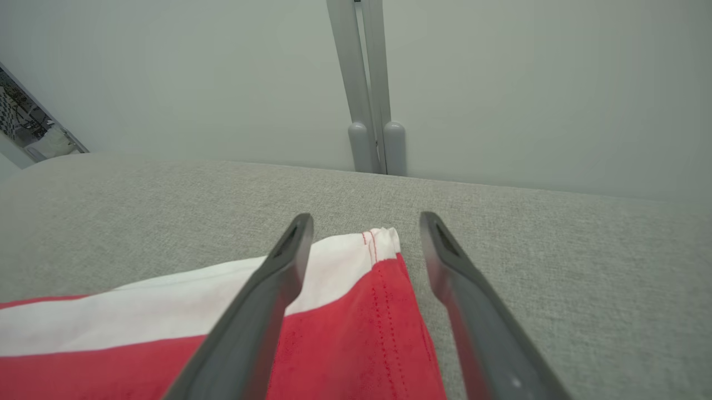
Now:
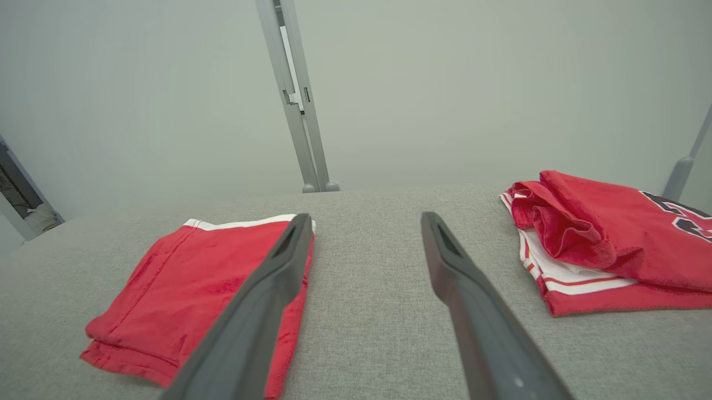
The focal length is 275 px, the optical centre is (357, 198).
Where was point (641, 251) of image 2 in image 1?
out of view
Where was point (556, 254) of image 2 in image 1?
out of view
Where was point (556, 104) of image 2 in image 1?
out of view
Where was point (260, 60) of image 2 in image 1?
out of view
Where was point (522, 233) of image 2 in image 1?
out of view
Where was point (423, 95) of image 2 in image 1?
out of view
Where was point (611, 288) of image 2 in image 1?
out of view
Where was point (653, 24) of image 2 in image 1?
out of view
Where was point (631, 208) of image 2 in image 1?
out of view
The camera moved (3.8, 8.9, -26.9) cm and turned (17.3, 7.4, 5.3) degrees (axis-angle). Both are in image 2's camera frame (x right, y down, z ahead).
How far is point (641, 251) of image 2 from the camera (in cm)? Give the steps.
In image 1: out of view, so can't triangulate
Depth by eye ≈ 21.2 cm
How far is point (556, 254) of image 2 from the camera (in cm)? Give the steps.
In image 1: out of view, so can't triangulate
Depth by eye ≈ 24.3 cm
